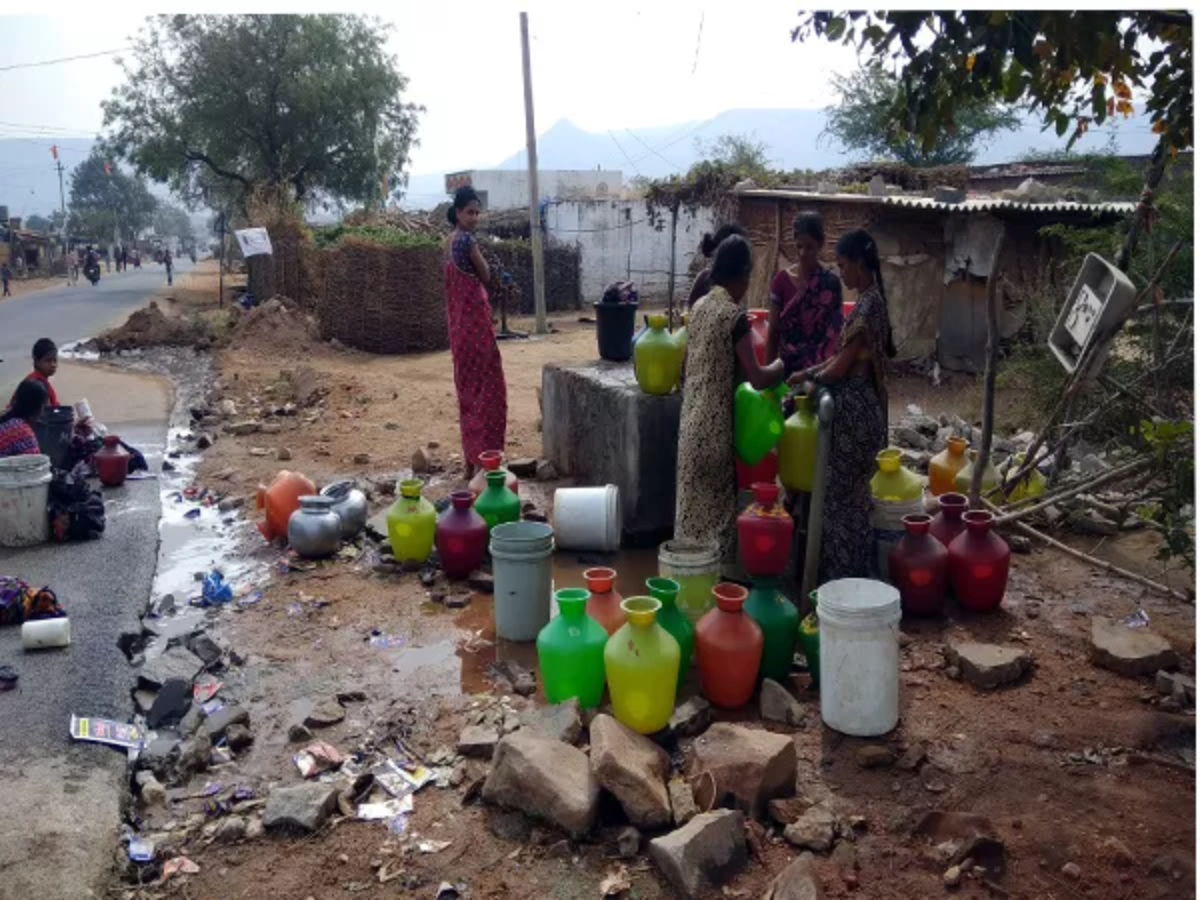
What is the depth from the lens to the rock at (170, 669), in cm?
452.3
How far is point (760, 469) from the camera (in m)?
5.160
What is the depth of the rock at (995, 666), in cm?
418.8
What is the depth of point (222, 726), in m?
4.041
